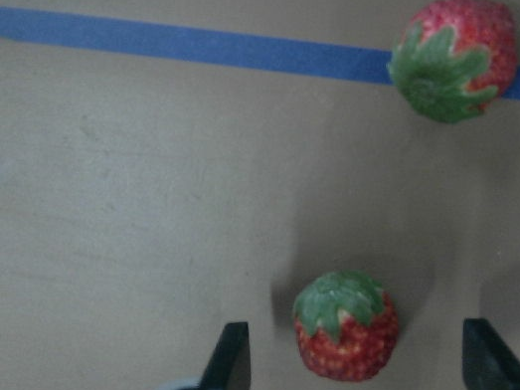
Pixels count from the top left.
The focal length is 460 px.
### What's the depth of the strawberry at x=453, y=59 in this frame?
109 mm

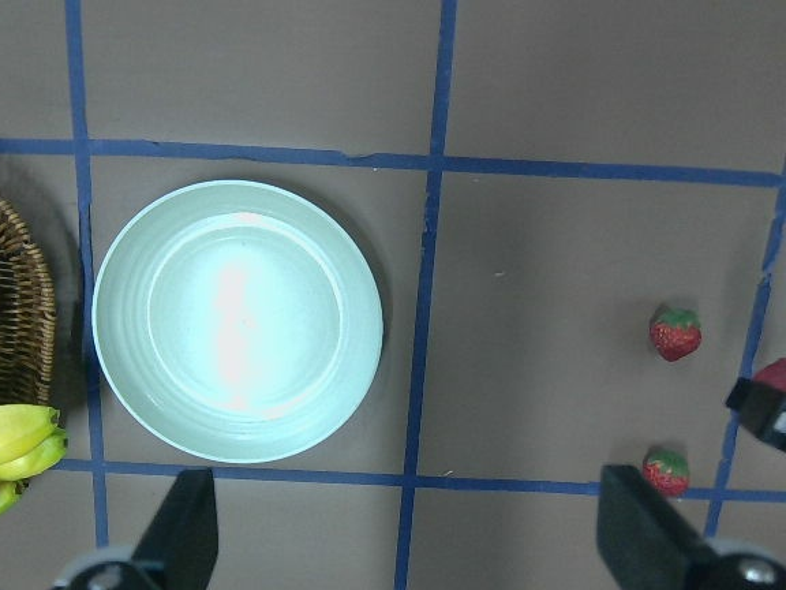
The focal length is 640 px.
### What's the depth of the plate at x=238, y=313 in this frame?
449 mm

